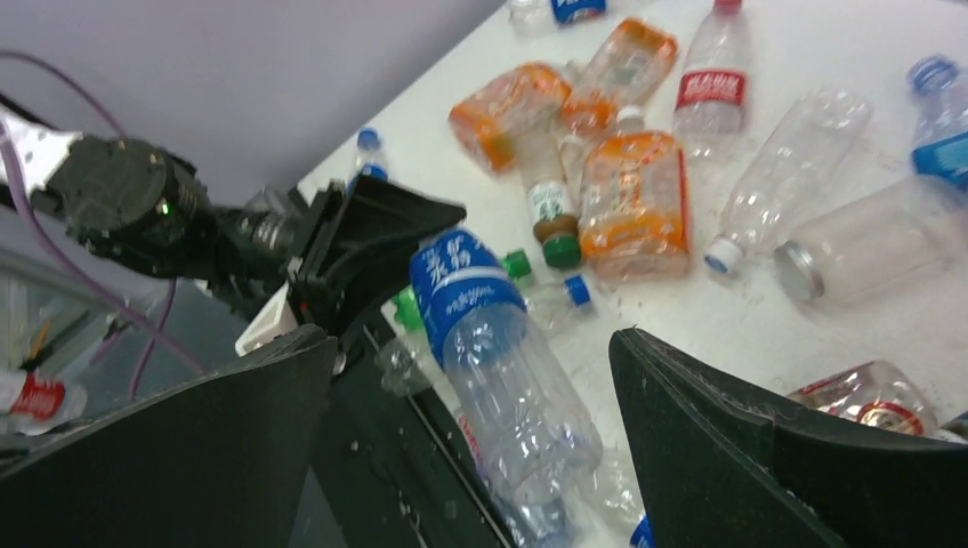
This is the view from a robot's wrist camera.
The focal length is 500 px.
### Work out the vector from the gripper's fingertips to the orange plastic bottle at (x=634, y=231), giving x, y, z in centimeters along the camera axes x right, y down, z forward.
(14.8, -5.8, 31.7)

